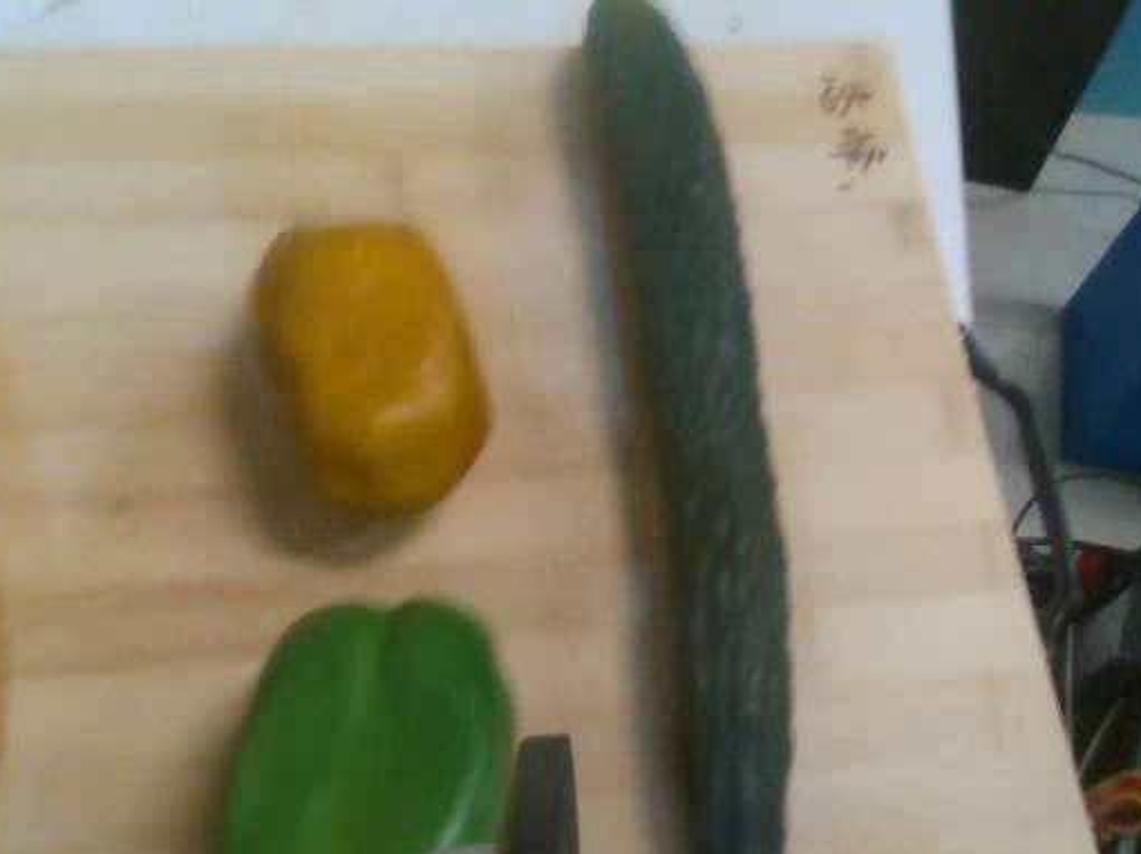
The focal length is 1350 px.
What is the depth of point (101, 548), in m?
0.382
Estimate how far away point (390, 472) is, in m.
0.359
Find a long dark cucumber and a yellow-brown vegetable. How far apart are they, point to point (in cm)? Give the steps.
Long dark cucumber: at (701, 490), depth ≈ 38.5 cm
Yellow-brown vegetable: at (372, 363), depth ≈ 35.5 cm
Offset in the image plane ≈ 9.4 cm
Depth offset = 38.5 - 35.5 = 3.0 cm
Distance = √(offset in the image plane² + depth offset²) = √(9.4² + 3.0²) = 9.9 cm
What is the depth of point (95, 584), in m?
0.377
